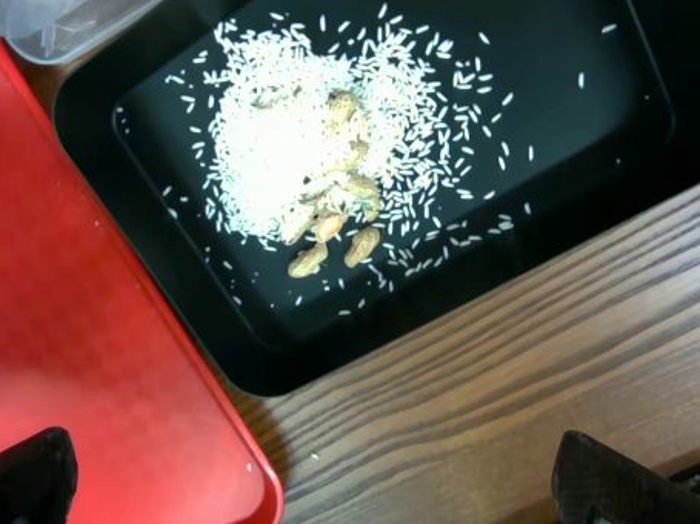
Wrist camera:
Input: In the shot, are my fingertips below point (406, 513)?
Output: no
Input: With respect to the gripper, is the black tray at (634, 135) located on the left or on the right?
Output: right
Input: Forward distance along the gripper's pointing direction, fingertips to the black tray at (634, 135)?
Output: 18.3 cm
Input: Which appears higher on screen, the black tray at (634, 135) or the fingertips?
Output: the black tray at (634, 135)
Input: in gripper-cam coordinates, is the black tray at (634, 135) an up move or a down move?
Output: up
